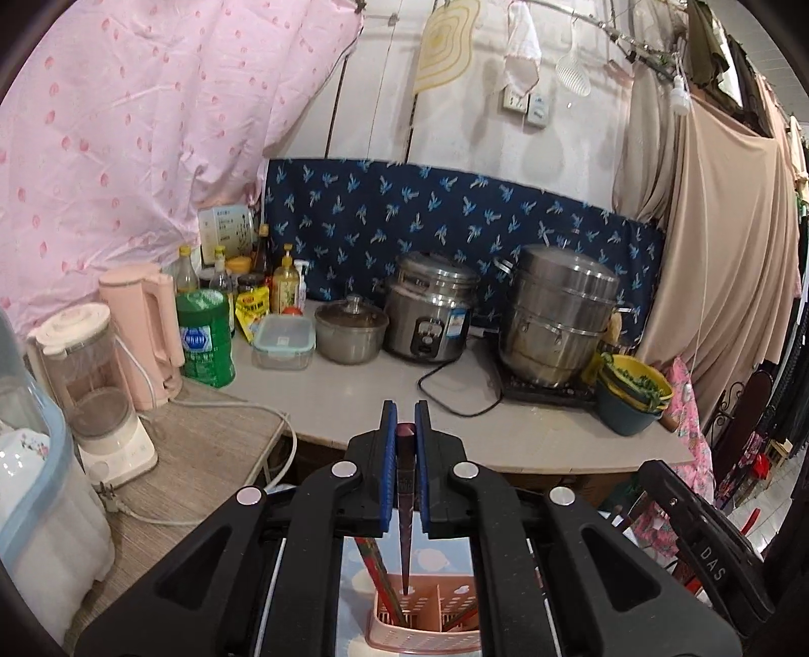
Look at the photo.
To get to the green bottle, must the rice cooker move right or left in the picture? Left.
Which way must the small lidded pot near <352, 329> move to reach the pink kettle, left or right? Left.
What horizontal direction, left or right, takes the green bottle to the steel steamer pot near <560, 314> in this picture? Right.
